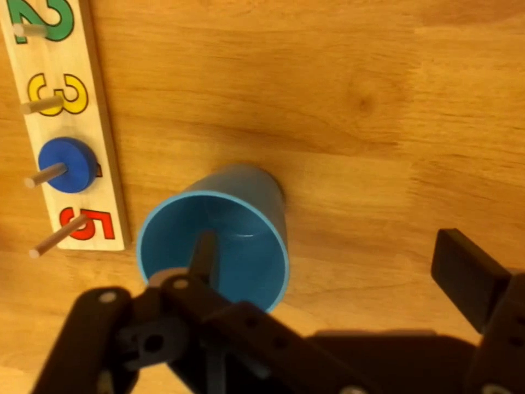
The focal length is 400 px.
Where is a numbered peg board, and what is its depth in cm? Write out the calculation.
Position in the image: (71, 125)
Edge pixels: (27, 131), (108, 116)
Span in pixels = √((108 - 27)² + (131 - 116)²) = 82 px
True span ≈ 5.7 cm
Distance from the camera = focal length × true span / span in pixels = 400 × 5.7 / 82 = 27.8 cm
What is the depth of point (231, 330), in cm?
8.7
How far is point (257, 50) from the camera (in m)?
0.24
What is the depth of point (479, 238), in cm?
25.4
